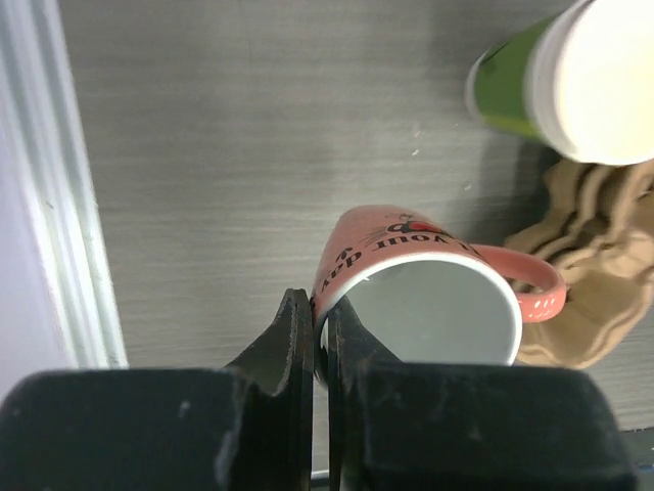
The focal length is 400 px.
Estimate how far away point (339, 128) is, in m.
0.302
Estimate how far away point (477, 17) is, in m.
0.289
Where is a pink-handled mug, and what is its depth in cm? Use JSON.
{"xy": [432, 294], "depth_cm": 17.0}
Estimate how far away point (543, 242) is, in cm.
29.2
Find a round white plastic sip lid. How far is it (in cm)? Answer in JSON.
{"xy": [605, 71], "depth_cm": 18.8}
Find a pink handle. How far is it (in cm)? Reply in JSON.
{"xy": [521, 266], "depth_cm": 16.0}
